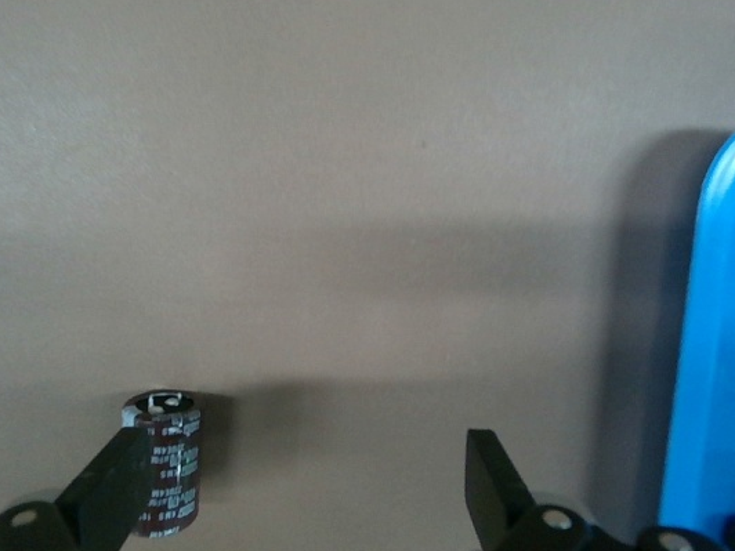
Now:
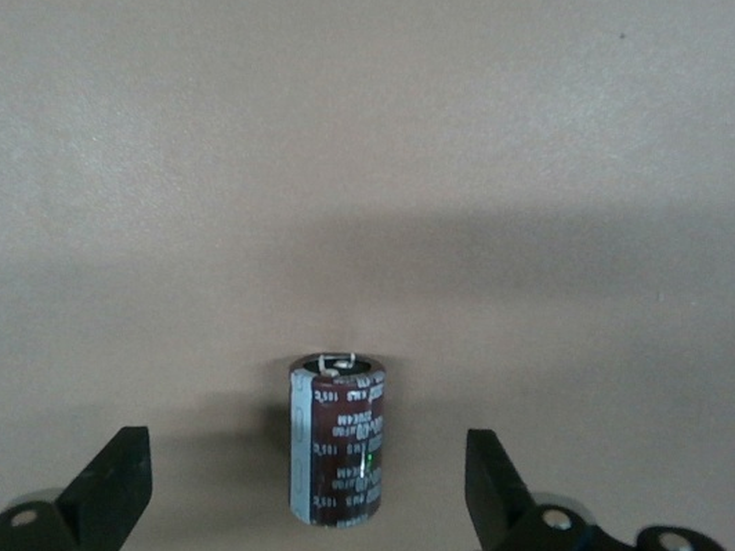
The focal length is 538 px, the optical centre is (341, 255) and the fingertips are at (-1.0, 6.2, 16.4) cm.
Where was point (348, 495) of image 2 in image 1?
[161, 511]
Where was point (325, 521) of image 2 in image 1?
[145, 531]
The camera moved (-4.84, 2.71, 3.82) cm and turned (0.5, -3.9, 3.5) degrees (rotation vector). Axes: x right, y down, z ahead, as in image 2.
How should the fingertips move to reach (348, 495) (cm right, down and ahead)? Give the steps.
Match in image 1: (161, 511)
Lens distortion: small
Without the rotation = (161, 511) rotated by (-0.5, 3.9, -3.5) degrees = (216, 521)
Shift in x = 216 - 348 = -132 px
Pixels from centre = 216 - 341 = -125 px
Depth = (focal length · move right - pixels from centre · move ahead) / shift = (538 · (-4.84) - (-125) · 3.82) / (-132) = (-2603.92 - (-477.5)) / (-132) = -2126.42 / (-132) = 16.1 cm
Right of the camera = (x - centre x) · depth / focal length = (348 - 341) · 16.1 / 538 = 0.2 cm
Down from the camera = (y - centre y) · depth / focal length = (495 - 255) · 16.1 / 538 = 7.2 cm
Offset = (right, down, depth) - fingertips = (0.2, 7.2, 16.1) - (-1.0, 6.2, 16.4) = (1.2, 1.0, -0.3) cm
Would the fingertips close on that exact spot? yes
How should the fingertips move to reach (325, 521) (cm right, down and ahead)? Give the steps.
Match in image 1: (145, 531)
Lens distortion: small
Without the rotation = (145, 531) rotated by (-0.5, 3.9, -3.5) degrees = (202, 541)
Shift in x = 202 - 325 = -123 px
Pixels from centre = 202 - 341 = -139 px
Depth = (focal length · move right - pixels from centre · move ahead) / shift = (538 · (-4.84) - (-139) · 3.82) / (-123) = (-2603.92 - (-530.98)) / (-123) = -2072.94 / (-123) = 16.9 cm
Right of the camera = (x - centre x) · depth / focal length = (325 - 341) · 16.9 / 538 = -0.5 cm
Down from the camera = (y - centre y) · depth / focal length = (521 - 255) · 16.9 / 538 = 8.4 cm
Offset = (right, down, depth) - fingertips = (-0.5, 8.4, 16.9) - (-1.0, 6.2, 16.4) = (0.5, 2.2, 0.5) cm
Would the fingertips close on that exact spot? no
